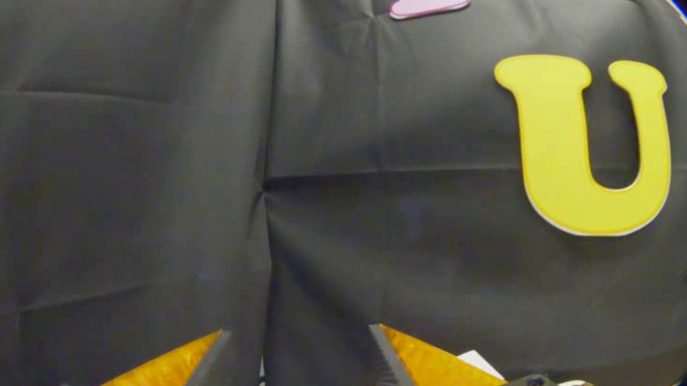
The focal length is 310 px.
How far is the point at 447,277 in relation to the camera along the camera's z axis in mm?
485

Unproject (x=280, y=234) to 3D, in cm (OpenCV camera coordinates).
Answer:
(-14.7, 11.2, 69.0)

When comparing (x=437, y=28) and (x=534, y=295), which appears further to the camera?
(x=437, y=28)

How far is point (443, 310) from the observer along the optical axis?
48.1cm

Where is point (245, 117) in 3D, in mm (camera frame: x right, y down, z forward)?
(-236, -214, 690)

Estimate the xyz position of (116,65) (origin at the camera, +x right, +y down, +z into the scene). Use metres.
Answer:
(-0.408, -0.279, 0.393)

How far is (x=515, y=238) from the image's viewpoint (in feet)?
1.403

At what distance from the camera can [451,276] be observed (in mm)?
480

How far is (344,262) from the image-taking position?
594 mm

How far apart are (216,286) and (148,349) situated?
0.223 metres

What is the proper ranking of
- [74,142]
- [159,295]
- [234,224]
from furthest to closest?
1. [234,224]
2. [159,295]
3. [74,142]

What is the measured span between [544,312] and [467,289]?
152 mm

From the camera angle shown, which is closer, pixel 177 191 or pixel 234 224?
pixel 177 191

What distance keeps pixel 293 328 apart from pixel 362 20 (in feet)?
2.885

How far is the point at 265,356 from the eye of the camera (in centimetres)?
70.7

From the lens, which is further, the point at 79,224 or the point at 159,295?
the point at 159,295

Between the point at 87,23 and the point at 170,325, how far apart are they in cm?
70.5

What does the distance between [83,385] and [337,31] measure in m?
1.072

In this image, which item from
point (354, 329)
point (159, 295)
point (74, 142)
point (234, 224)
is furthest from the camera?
point (234, 224)

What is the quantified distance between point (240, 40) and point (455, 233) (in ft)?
2.410

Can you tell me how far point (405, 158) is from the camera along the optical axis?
545 millimetres

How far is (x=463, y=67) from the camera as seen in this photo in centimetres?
48.8

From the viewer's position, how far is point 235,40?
0.660 metres
